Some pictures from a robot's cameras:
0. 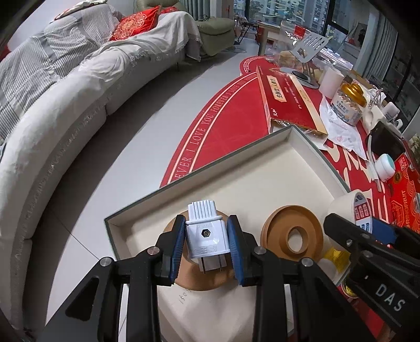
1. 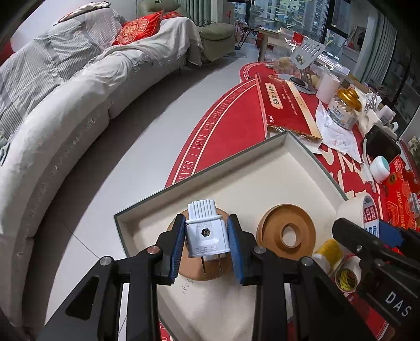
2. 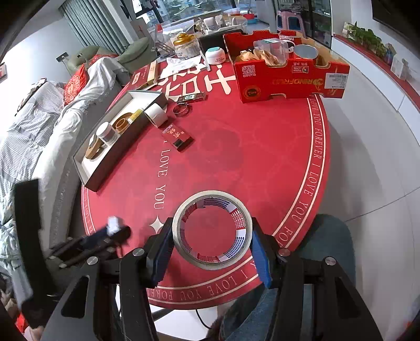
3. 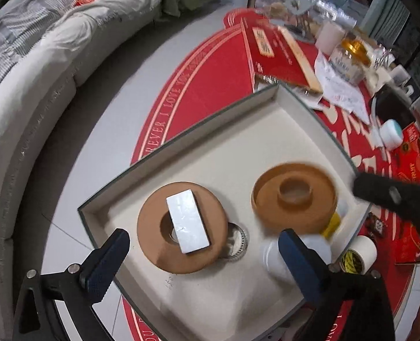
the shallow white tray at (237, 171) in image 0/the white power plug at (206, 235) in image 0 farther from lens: the shallow white tray
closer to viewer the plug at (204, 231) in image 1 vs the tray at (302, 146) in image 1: the plug
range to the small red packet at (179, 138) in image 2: 0.279 meters
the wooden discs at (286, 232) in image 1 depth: 0.181 meters
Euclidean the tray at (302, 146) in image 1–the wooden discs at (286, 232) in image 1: 0.137 meters
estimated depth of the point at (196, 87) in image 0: 1.092 meters
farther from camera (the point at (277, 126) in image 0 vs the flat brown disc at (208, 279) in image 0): the point at (277, 126) in image 0
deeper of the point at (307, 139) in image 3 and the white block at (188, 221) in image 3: the point at (307, 139) in image 3
